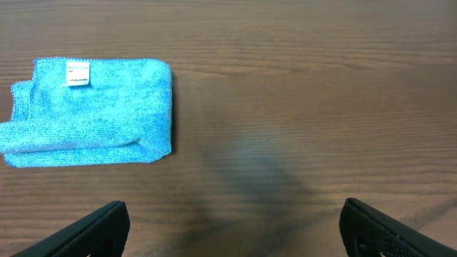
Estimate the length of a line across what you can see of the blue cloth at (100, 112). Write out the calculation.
Real size ≈ 16.3 cm
Edges: (12, 112), (171, 112)
Apparent size = 171 − 12 = 159 px
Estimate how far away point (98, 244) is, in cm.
7.7
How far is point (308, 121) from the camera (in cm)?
26.1
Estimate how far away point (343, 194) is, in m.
0.212
